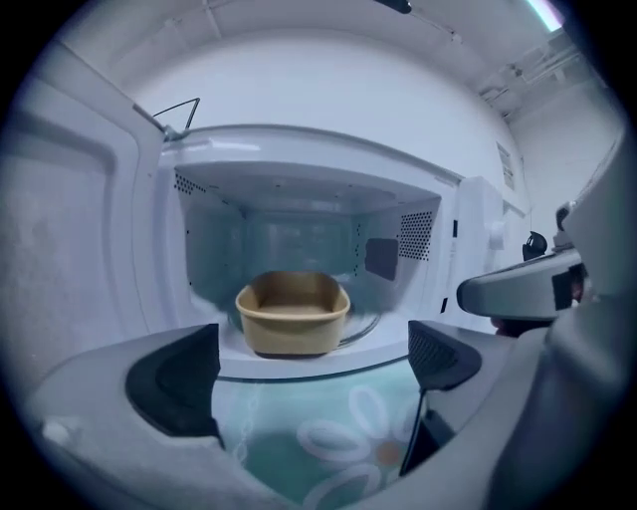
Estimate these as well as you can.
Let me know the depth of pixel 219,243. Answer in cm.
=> 24.4 cm
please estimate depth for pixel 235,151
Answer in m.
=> 0.098 m
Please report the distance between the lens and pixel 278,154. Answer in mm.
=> 105 mm
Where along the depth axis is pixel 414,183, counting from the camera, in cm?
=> 13.4 cm
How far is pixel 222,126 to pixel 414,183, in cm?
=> 18.9 cm
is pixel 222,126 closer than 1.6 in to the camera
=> No
